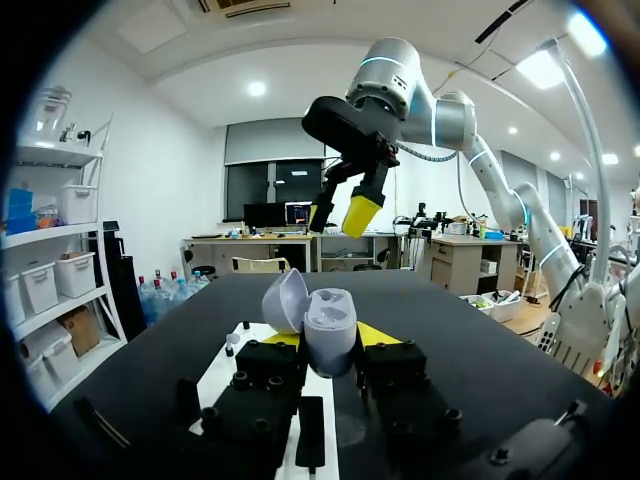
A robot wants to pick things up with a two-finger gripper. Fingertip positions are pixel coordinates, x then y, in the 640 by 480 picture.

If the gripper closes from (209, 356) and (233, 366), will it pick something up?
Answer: No

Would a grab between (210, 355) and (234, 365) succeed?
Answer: No

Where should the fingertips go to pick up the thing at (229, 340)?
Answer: [[222, 342], [246, 357]]

